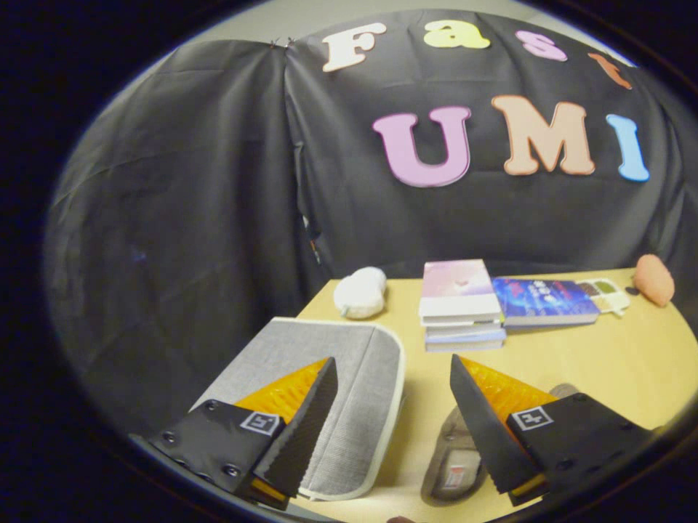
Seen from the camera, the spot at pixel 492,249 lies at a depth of 0.769 metres.
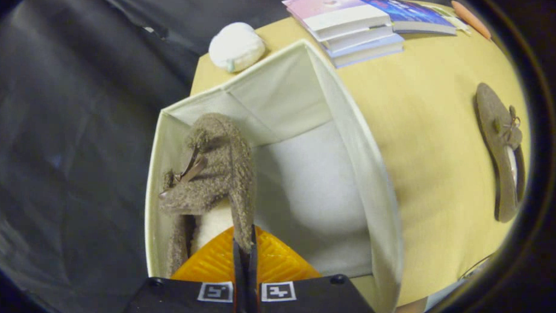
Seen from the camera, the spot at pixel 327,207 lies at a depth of 0.257 metres.
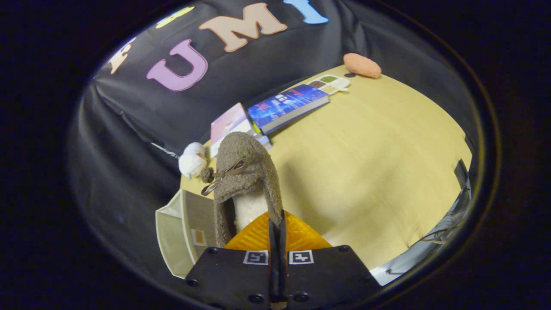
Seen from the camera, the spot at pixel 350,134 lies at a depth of 0.355 metres.
